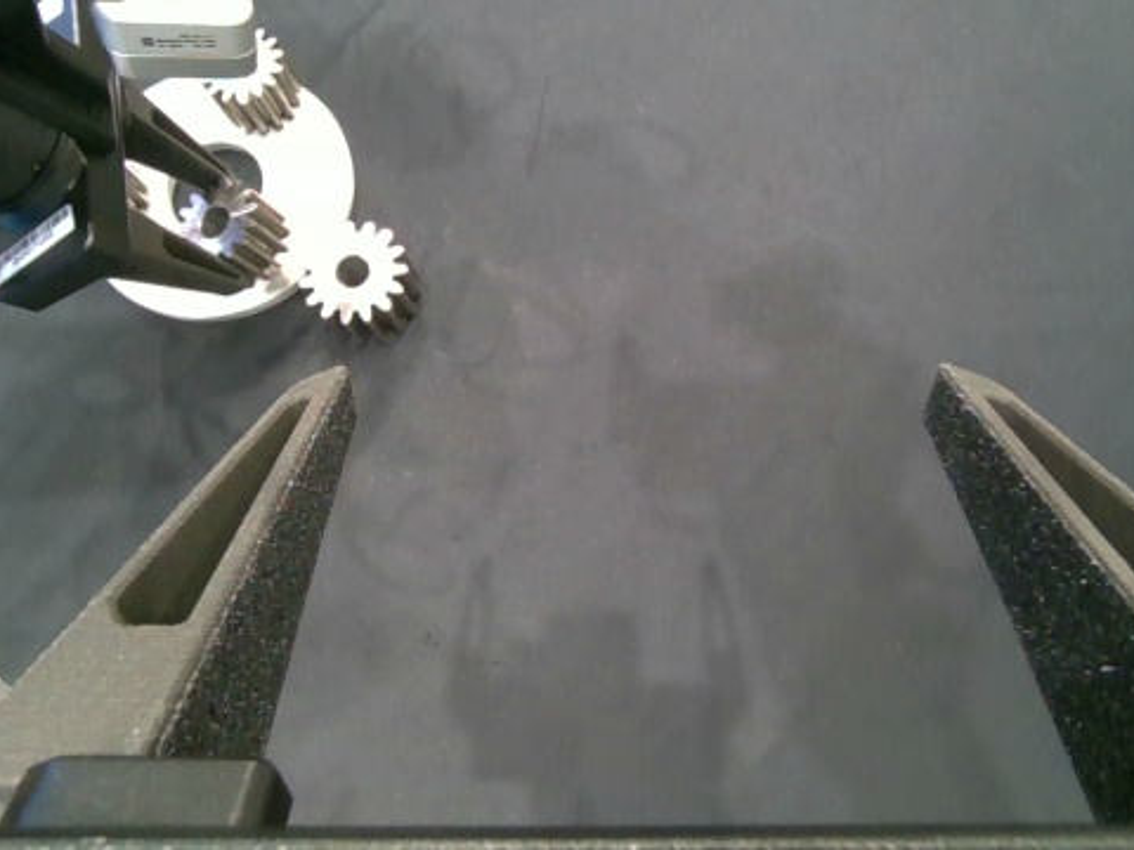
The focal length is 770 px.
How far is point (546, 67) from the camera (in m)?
0.406
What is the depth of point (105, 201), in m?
0.264
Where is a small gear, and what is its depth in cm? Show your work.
Position in the image: (362, 282)
Opposite edges: (324, 242), (406, 324)
Size in the image = √((406 − 324)² + (324 − 242)²) = 116 px
Physical size ≈ 5.5 cm
Distance = focal length × physical size / size in the image = 770 × 5.5 / 116 = 36.5 cm
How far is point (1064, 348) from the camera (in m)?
0.368
